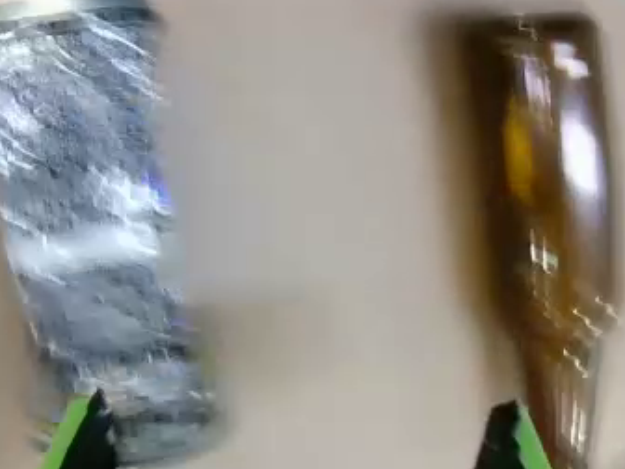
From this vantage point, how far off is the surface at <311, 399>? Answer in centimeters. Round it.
It's about 21 centimeters away.

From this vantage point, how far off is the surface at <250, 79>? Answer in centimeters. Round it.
It's about 20 centimeters away.

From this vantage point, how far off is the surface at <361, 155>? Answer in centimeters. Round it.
It's about 22 centimeters away.

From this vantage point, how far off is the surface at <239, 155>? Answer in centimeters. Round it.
It's about 20 centimeters away.

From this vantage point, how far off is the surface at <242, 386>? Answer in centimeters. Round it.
It's about 20 centimeters away.

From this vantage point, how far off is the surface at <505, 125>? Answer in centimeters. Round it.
It's about 23 centimeters away.

